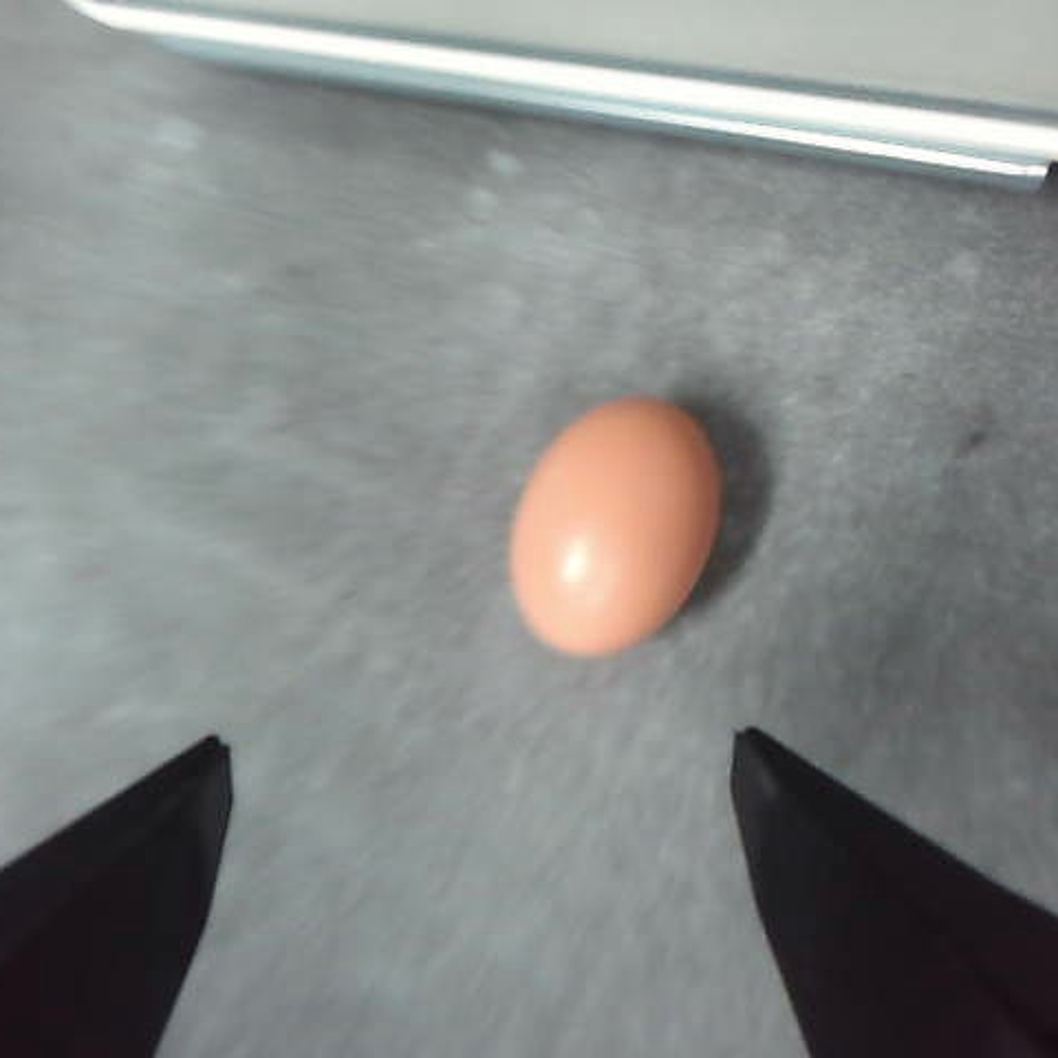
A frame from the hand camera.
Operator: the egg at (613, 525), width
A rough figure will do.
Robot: 4cm.
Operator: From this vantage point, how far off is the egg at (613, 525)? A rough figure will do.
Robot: 21cm.
